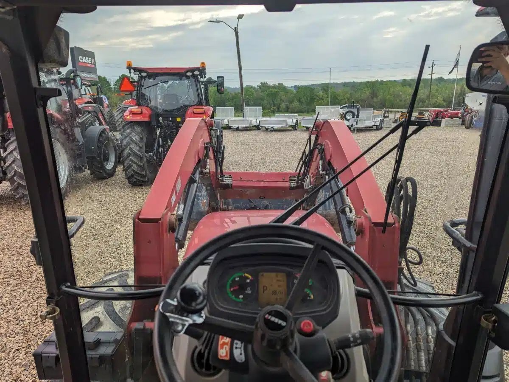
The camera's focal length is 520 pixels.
The distance between the lens and the hydraulic hose at (x=405, y=223) is 297 centimeters.
The z-distance from the camera to the red loader arm at (x=364, y=209) is 280 centimeters.
Relative to the camera, the surface at (x=468, y=199) sits at a depth of 242 centimeters.
How much farther the surface at (x=152, y=244) is than the surface at (x=506, y=1) from the camera: 86 centimeters.
As far as I can tell, the surface at (x=155, y=265) is 269 centimeters from the camera.
Between the hydraulic hose at (x=405, y=223) and the red loader arm at (x=364, y=209), the distance is 33 centimeters.
The straight-line distance between the surface at (x=468, y=199) and the surface at (x=152, y=244) is 156 centimeters.
